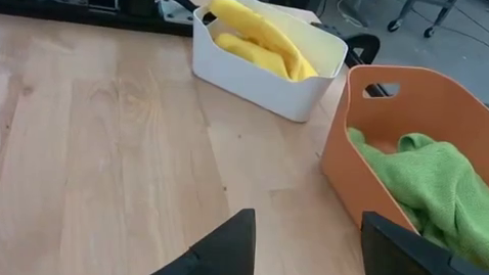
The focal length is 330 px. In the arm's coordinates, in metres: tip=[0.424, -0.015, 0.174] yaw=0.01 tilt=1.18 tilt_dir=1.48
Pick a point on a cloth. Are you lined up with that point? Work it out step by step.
Cloth: at (260, 33)
Spot straight below the gripper: below the image
Offset right in the image: about -0.015 m
Offset up in the image: about 0.364 m
Image right, in the arm's axes = (cos(yaw), sin(yaw)) = (cos(0.01), sin(0.01)) = (1.000, 0.010)
Image up, in the arm's axes = (-sin(yaw), cos(yaw)) = (-0.010, 1.000)
Move = offset right * image right + offset up * image up = -0.015 * (1.000, 0.010) + 0.364 * (-0.010, 1.000) = (-0.019, 0.364) m
Goal = tip + move = (0.424, -0.015) + (-0.019, 0.364) = (0.405, 0.349) m
Distance to move = sqrt((-0.019)^2 + 0.364^2) = 0.364 m
Lined up (within 0.02 m)? 0.364 >= 0.02, so no
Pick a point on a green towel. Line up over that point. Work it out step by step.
Green towel: at (457, 214)
Spot straight below the gripper: below the image
Offset right in the image: about 0.172 m
Offset up in the image: about 0.110 m
Image right, in the arm's axes = (cos(yaw), sin(yaw)) = (cos(0.01), sin(0.01)) = (1.000, 0.010)
Image up, in the arm's axes = (-sin(yaw), cos(yaw)) = (-0.010, 1.000)
Move = offset right * image right + offset up * image up = 0.172 * (1.000, 0.010) + 0.110 * (-0.010, 1.000) = (0.171, 0.112) m
Goal = tip + move = (0.424, -0.015) + (0.171, 0.112) = (0.595, 0.097) m
Distance to move = sqrt(0.171^2 + 0.112^2) = 0.204 m
Lined up already (within 0.02 m)? 0.204 >= 0.02, so no
